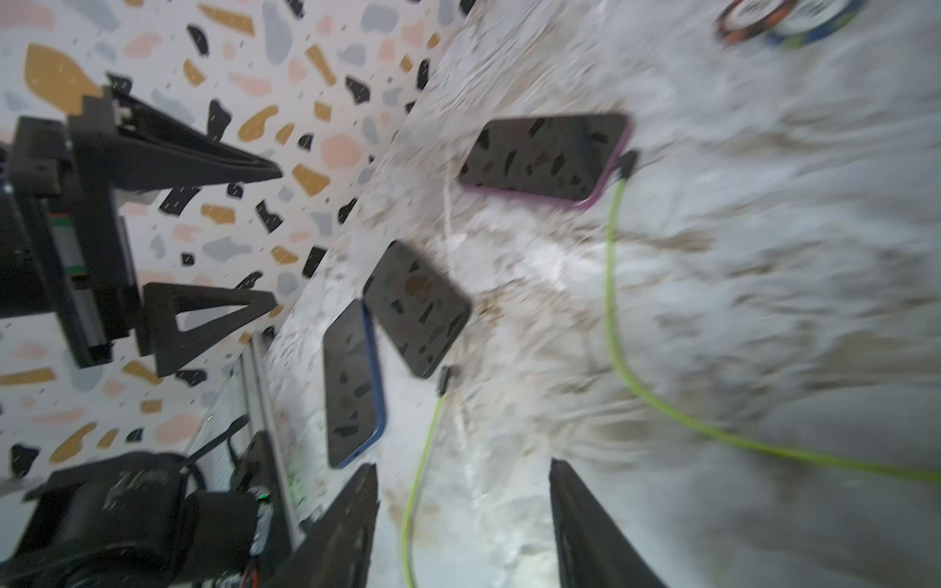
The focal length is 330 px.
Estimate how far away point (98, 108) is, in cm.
13.9
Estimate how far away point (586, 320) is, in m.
0.195
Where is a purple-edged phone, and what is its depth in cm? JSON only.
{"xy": [540, 158], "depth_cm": 25.8}
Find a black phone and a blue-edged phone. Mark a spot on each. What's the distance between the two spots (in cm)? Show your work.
Black phone: pixel (419, 307), depth ≈ 28.6 cm
Blue-edged phone: pixel (351, 360), depth ≈ 32.2 cm
Difference across the image ≈ 8.7 cm
Depth difference = 32.2 − 28.6 = 3.6 cm
Distance = √(difference across the image² + depth difference²) = √(8.7² + 3.6²) = 9.4 cm
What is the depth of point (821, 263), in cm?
13.9
